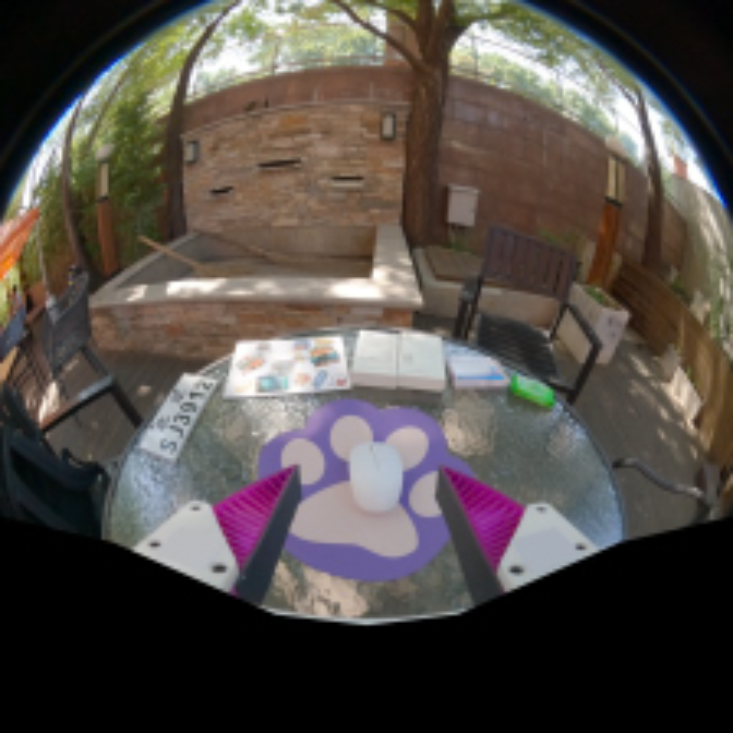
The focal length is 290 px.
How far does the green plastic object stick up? 2.0 centimetres
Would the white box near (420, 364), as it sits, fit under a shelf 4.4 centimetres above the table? Yes
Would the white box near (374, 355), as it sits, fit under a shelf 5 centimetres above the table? Yes
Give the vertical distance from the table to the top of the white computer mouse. 5.0 centimetres
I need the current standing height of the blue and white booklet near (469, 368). 1.9 centimetres
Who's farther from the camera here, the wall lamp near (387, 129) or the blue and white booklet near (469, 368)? The wall lamp
